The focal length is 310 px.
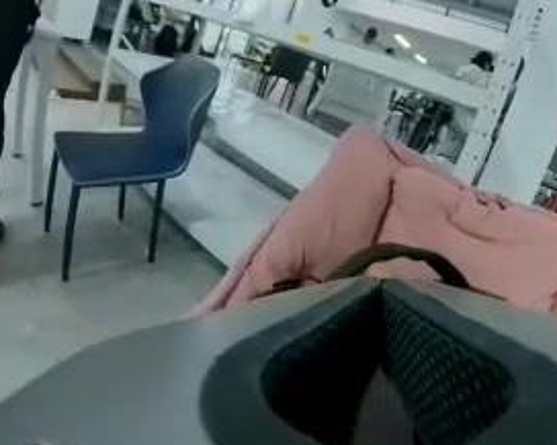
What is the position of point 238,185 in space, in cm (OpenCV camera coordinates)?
(-22.8, -20.3, 181.1)

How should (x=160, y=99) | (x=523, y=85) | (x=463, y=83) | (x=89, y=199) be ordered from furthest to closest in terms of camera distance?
(x=89, y=199), (x=160, y=99), (x=523, y=85), (x=463, y=83)

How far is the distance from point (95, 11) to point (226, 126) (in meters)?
3.94

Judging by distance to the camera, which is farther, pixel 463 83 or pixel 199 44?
pixel 199 44

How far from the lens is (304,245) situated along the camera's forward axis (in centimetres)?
48.0

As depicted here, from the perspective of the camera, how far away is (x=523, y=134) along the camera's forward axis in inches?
33.28

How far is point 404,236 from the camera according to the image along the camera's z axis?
1.712 feet

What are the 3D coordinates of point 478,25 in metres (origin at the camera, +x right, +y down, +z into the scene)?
(4.080, -4.027, 4.651)

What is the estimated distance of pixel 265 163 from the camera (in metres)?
1.05

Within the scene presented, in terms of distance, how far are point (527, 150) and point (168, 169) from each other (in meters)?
1.30

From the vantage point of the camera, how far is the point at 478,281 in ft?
1.52

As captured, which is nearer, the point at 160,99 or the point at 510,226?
the point at 510,226

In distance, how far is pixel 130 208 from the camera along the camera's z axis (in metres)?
1.62

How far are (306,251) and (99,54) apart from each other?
4.25m

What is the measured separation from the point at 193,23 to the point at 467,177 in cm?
591.1

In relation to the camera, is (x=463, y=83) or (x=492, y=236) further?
(x=463, y=83)

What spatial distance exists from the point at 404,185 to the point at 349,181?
109mm

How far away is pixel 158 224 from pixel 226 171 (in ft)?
2.34

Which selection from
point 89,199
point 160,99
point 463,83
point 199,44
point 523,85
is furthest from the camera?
point 199,44

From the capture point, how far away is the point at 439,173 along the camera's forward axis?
528mm

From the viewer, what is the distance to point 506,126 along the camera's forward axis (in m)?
0.87

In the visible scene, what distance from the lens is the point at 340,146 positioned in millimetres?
543

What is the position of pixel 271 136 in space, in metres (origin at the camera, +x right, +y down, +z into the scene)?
(-0.037, -0.339, 1.235)
